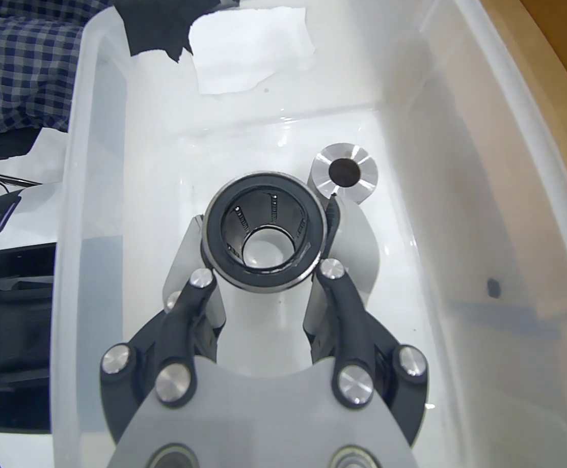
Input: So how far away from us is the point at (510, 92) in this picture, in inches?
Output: 3.8
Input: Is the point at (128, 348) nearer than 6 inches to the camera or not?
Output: yes
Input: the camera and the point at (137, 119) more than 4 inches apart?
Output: yes
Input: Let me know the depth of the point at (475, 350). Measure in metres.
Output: 0.141
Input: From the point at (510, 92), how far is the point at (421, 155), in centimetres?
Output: 6.5
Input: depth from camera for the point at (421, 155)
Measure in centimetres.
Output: 15.9
